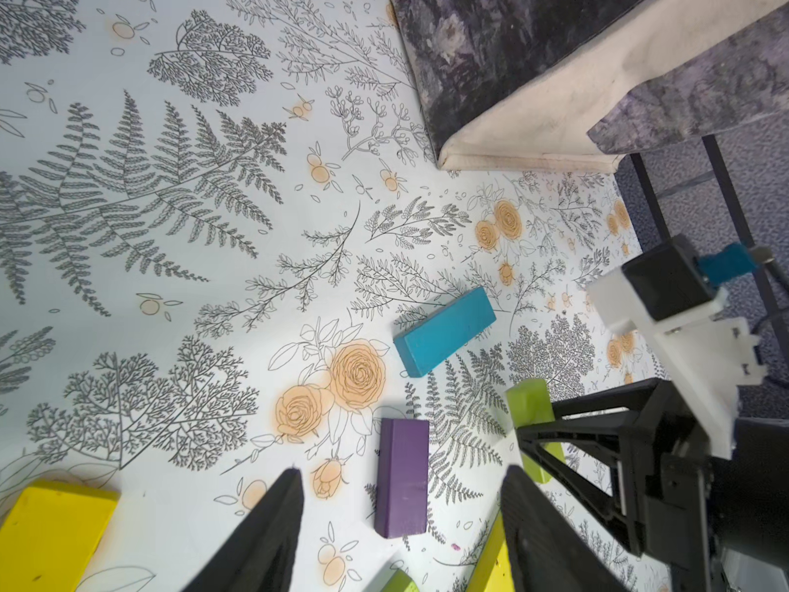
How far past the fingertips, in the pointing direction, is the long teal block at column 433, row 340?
0.133 m
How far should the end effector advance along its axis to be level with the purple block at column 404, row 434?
0.086 m
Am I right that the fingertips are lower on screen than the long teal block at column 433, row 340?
yes
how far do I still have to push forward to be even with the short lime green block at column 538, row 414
0.112 m
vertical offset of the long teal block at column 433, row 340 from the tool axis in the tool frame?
down by 0.044 m
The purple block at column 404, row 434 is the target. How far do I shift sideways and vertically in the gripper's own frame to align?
right by 0.005 m, down by 0.079 m
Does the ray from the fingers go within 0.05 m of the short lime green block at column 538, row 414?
no
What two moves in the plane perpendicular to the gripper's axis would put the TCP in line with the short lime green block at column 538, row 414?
right by 0.100 m, down by 0.089 m
